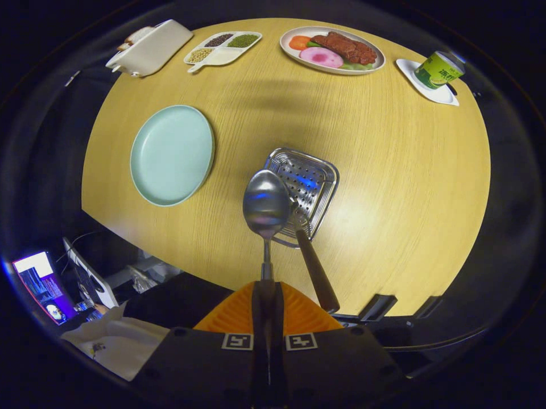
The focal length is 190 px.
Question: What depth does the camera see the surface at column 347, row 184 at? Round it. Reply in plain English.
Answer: It's roughly 10 inches from the lens.

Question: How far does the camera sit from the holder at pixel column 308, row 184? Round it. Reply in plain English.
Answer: About 10 inches from the camera.

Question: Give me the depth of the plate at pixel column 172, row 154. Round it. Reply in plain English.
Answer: Approximately 12 inches.

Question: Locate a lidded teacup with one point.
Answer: No lidded teacup in view, so I can't say.

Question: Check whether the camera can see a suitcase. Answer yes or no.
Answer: no

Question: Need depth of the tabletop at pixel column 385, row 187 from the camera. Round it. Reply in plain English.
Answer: Around 10 inches.

